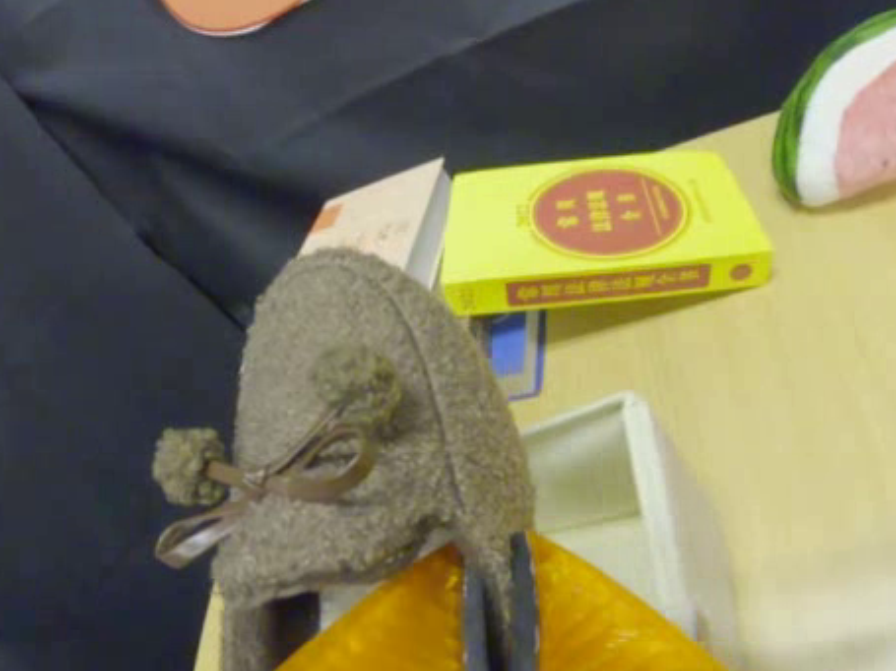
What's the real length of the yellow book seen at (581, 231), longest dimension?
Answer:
around 27.0 centimetres
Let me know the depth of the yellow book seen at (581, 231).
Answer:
around 52.9 centimetres
